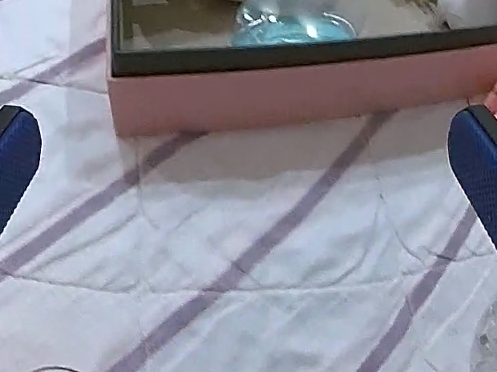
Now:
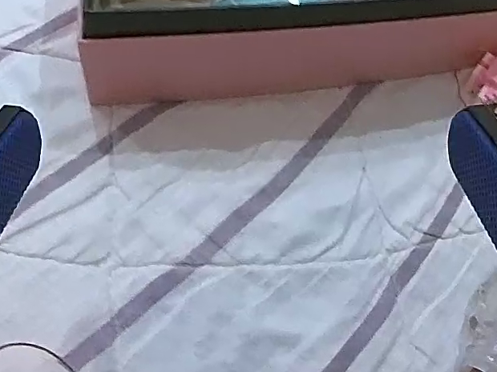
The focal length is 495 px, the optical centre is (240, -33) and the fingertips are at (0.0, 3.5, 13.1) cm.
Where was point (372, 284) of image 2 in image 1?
[389, 306]
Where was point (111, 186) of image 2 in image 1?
[138, 216]
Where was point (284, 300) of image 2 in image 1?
[306, 322]
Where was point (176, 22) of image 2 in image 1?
[202, 60]
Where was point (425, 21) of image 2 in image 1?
[440, 53]
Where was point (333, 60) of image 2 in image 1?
[352, 92]
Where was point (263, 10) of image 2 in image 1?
[285, 48]
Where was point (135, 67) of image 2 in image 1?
[161, 101]
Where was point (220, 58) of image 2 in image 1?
[244, 93]
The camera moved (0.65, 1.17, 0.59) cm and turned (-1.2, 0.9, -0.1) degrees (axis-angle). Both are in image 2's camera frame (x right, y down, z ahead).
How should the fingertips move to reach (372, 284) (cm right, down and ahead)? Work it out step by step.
In image 1: (389, 306)
Lens distortion: too large to triangulate
Depth by eye ~ 16.0 cm
Right of the camera ~ 5.2 cm
Down from the camera ~ 12.5 cm
From the fingertips = (right, down, depth) - fingertips = (5.2, 12.5, 16.0) - (0.0, 3.5, 13.1) = (5.2, 9.0, 2.9) cm
Between the fingers? no
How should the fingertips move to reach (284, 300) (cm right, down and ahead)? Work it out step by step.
In image 1: (306, 322)
Lens distortion: too large to triangulate
Depth by eye ~ 15.2 cm
Right of the camera ~ 1.6 cm
Down from the camera ~ 12.3 cm
From the fingertips = (right, down, depth) - fingertips = (1.6, 12.3, 15.2) - (0.0, 3.5, 13.1) = (1.6, 8.8, 2.1) cm
Between the fingers? no
